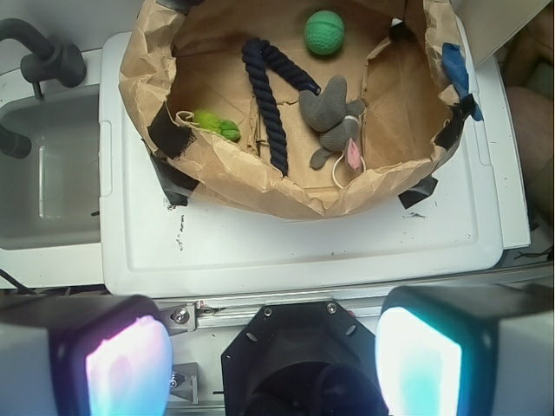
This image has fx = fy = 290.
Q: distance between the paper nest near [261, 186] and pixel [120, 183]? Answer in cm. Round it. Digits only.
19

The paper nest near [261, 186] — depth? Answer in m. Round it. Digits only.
0.17

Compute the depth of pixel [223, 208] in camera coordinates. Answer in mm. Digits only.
284

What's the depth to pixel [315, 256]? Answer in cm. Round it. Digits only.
28

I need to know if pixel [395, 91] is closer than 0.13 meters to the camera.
no

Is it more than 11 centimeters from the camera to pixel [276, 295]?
yes

